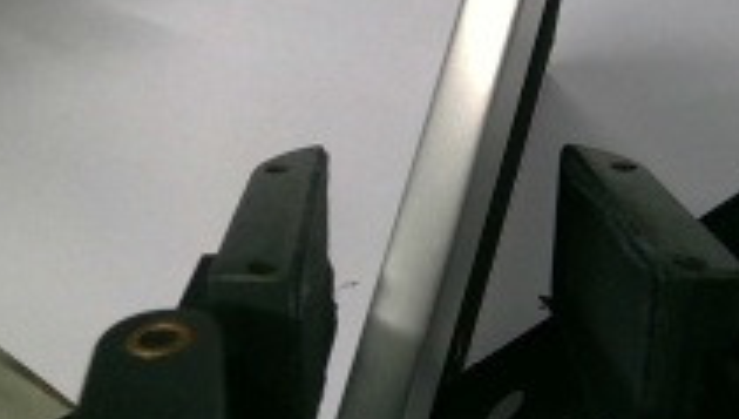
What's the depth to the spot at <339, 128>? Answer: Maybe 10.4 inches.
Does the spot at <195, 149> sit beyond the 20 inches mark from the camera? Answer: No.
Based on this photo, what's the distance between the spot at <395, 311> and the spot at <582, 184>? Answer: About 1.2 inches apart.
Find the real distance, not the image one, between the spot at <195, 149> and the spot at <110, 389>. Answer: Just about 9.0 inches.
